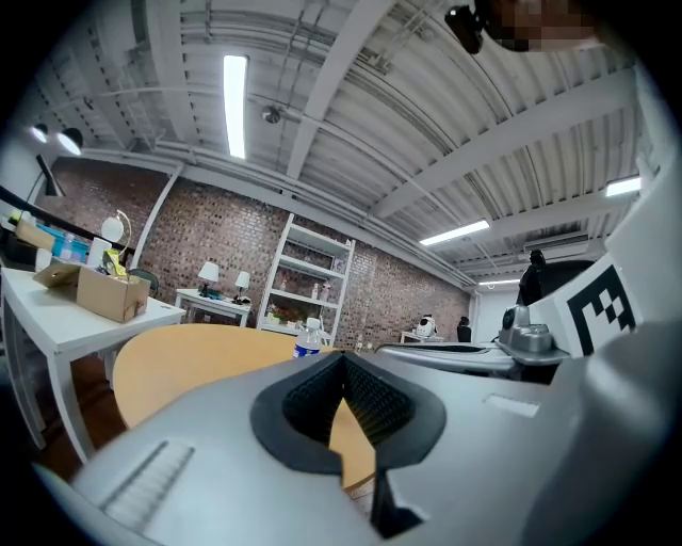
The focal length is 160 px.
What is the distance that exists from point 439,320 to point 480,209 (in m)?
3.13

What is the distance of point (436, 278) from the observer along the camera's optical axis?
4071 millimetres

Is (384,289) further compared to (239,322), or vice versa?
(384,289)

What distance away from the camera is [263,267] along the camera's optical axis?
7.579 ft

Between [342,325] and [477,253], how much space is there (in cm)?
374.1

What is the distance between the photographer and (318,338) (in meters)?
0.36

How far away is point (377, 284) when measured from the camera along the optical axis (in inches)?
125.09

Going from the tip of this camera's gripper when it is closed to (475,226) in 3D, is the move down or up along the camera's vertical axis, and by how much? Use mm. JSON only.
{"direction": "up", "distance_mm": 658}

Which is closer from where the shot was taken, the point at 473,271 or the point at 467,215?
the point at 467,215

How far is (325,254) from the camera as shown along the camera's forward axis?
272.0cm

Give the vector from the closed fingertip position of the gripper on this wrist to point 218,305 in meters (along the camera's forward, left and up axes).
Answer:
(1.279, 1.223, -0.286)

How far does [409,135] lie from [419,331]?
3.10 meters

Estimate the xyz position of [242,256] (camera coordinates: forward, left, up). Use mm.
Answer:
(2187, 1444, 233)

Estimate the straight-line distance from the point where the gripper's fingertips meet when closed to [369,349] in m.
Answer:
3.25

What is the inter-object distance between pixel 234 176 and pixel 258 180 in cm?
53.8

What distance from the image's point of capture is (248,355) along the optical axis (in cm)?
56.2

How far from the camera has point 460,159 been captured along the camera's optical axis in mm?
1314

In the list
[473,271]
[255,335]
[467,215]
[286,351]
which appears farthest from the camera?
[473,271]

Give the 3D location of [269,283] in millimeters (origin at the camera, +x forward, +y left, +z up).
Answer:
(1729, 792, -126)

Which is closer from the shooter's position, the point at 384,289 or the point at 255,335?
the point at 255,335

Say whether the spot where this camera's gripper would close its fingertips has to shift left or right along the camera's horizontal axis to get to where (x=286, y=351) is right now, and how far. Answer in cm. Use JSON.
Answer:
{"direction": "left", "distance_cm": 27.2}

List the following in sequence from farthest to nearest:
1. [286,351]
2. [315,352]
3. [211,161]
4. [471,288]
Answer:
1. [471,288]
2. [211,161]
3. [286,351]
4. [315,352]

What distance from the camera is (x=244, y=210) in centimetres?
225.0

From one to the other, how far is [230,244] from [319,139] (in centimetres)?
194.2

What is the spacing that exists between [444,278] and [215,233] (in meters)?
5.40

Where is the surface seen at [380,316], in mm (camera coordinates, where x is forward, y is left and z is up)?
(3134, -846, -896)

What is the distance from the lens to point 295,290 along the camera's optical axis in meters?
2.48
